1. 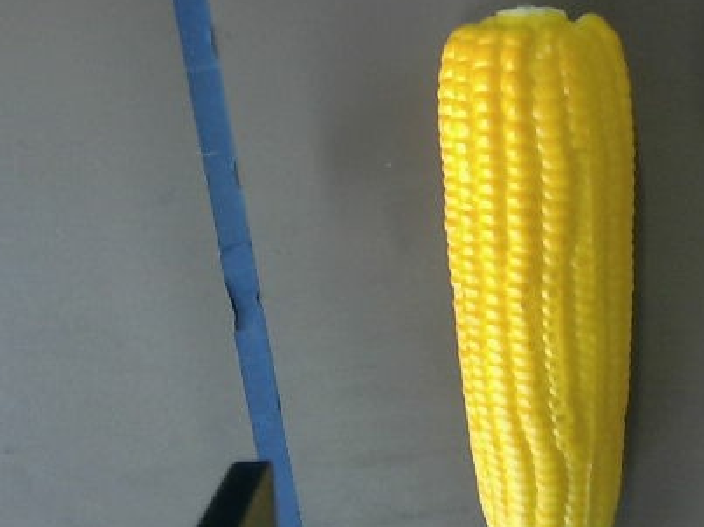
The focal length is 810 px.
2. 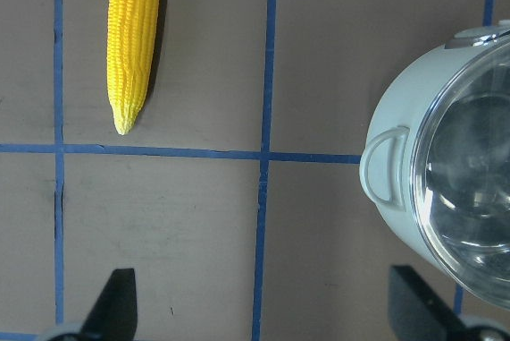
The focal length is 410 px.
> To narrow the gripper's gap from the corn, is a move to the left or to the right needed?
left
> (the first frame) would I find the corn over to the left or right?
right
